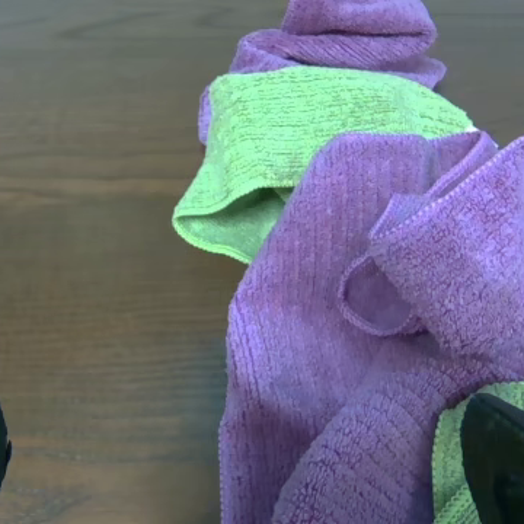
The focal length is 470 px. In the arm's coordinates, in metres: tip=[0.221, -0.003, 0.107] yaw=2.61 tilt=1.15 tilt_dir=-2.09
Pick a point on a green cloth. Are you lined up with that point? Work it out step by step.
Green cloth: at (304, 139)
Going straight down, the gripper lands: below the image
Offset right in the image: about 0.038 m
Offset up in the image: about 0.176 m
Image right, in the arm's axes = (cos(yaw), sin(yaw)) = (cos(2.61), sin(2.61)) = (-0.862, 0.507)
Image up, in the arm's axes = (-sin(yaw), cos(yaw)) = (-0.507, -0.862)
Move = offset right * image right + offset up * image up = 0.038 * (-0.862, 0.507) + 0.176 * (-0.507, -0.862) = (-0.122, -0.132) m
Target = tip + move = (0.221, -0.003) + (-0.122, -0.132) = (0.099, -0.135) m
Length of the move = sqrt((-0.122)^2 + (-0.132)^2) = 0.180 m
Lined up (within 0.02 m)? 0.180 >= 0.02, so no
